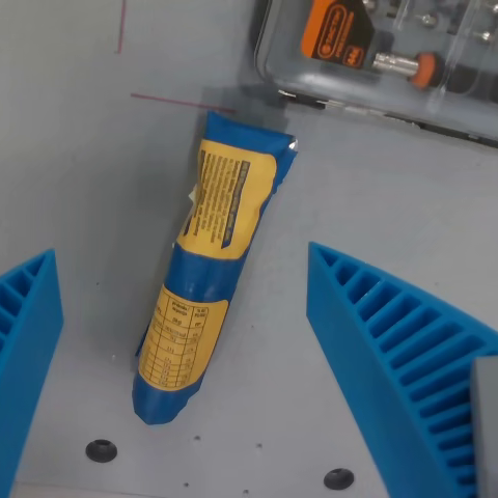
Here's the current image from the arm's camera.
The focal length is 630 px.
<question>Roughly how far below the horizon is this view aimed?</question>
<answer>63 degrees</answer>
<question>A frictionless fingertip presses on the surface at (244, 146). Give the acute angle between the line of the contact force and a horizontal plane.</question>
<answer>60 degrees</answer>
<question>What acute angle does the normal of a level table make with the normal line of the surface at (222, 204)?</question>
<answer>6 degrees</answer>
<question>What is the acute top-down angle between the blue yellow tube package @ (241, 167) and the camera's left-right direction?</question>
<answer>71 degrees</answer>
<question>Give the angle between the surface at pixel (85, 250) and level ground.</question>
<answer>0 degrees</answer>
